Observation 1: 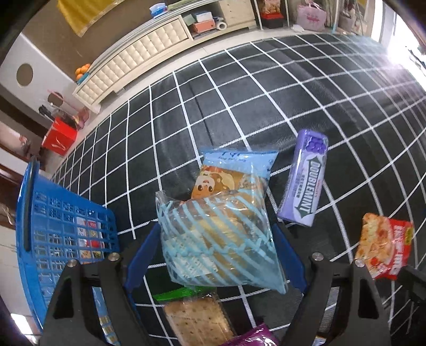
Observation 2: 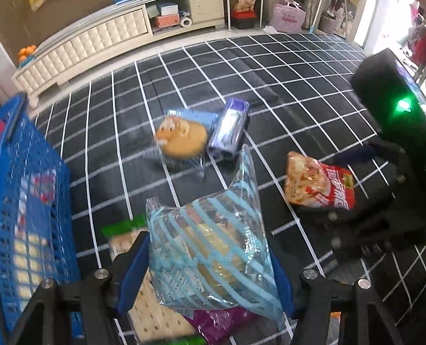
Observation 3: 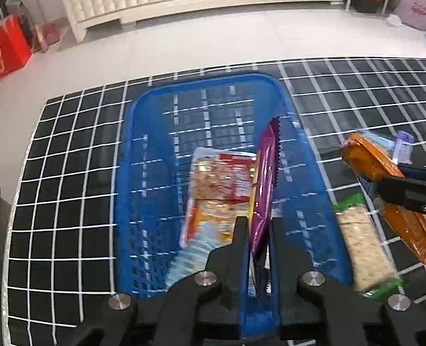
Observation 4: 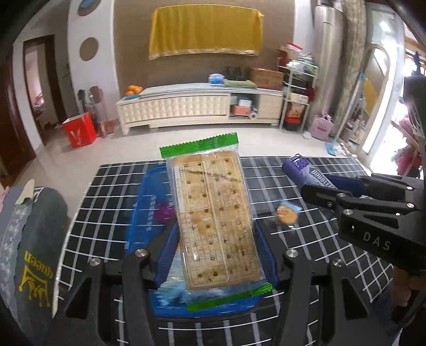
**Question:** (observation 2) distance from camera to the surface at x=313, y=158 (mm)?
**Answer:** 203 mm

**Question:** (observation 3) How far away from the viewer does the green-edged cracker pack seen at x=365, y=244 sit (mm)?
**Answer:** 294 mm

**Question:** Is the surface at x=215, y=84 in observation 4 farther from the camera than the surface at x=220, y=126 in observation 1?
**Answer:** yes

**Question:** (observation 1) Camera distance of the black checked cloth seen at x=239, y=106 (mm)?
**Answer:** 174 mm

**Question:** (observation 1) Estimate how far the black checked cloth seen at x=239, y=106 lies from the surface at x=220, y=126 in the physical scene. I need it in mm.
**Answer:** 34 mm

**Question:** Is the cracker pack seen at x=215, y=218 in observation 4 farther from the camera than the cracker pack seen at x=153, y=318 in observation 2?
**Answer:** no

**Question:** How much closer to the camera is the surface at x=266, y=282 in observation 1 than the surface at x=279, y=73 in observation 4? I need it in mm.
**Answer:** 1242 mm

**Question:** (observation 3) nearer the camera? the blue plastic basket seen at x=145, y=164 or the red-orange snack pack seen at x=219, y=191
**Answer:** the blue plastic basket

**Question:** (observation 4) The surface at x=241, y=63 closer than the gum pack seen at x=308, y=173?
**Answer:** no

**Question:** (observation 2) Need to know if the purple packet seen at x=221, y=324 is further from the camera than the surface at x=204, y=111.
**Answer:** no

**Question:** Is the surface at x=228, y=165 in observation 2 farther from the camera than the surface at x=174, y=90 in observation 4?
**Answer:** no

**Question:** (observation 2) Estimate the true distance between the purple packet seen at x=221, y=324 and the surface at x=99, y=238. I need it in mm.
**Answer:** 148 mm

